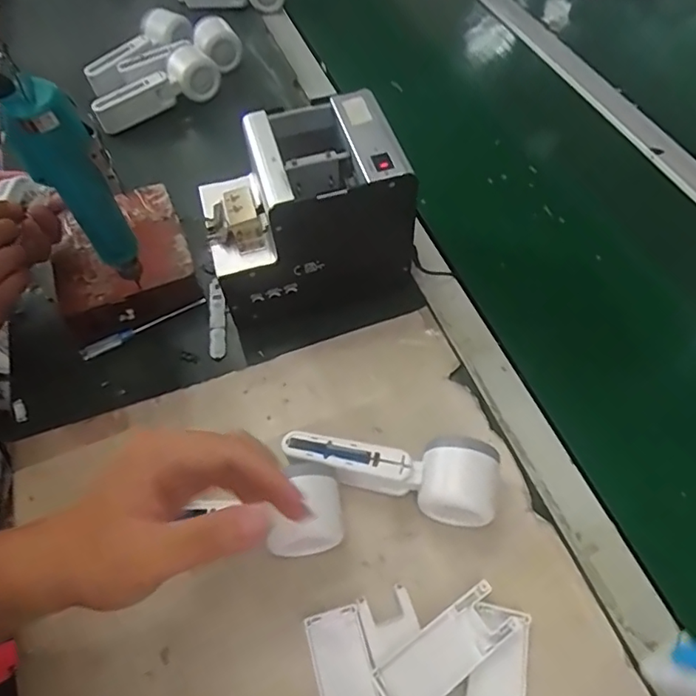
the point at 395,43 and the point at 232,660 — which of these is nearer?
the point at 232,660

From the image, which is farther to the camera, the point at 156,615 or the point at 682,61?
the point at 682,61

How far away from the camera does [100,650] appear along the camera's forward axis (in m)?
0.387

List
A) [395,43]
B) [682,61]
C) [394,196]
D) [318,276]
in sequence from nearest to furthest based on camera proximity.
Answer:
[394,196]
[318,276]
[682,61]
[395,43]

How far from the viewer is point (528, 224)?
0.635m

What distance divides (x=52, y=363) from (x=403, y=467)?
0.350 metres

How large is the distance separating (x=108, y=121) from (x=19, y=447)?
1.477 feet

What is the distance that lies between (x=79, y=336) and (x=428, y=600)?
15.59 inches

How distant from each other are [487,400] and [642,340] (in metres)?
0.287

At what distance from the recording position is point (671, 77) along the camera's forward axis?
0.927m

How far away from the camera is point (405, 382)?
49.5 cm

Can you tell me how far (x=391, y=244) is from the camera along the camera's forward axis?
1.655 ft

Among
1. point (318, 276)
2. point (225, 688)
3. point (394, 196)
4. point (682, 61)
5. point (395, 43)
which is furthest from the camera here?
point (395, 43)

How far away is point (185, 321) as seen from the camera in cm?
55.3

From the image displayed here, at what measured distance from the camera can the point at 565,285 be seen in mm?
637

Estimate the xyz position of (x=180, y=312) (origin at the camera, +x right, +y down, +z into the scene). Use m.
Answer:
(-0.169, -0.036, 0.553)

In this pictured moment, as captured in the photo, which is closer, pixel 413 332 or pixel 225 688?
pixel 225 688

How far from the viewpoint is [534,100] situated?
4.140 feet

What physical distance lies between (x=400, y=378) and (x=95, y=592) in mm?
301

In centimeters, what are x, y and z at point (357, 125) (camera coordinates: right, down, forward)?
(0.8, -19.5, 47.8)

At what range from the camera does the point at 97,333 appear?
52.7 centimetres

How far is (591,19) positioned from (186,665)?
1.110 meters

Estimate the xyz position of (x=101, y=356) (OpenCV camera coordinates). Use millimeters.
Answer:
(-240, 8, 532)
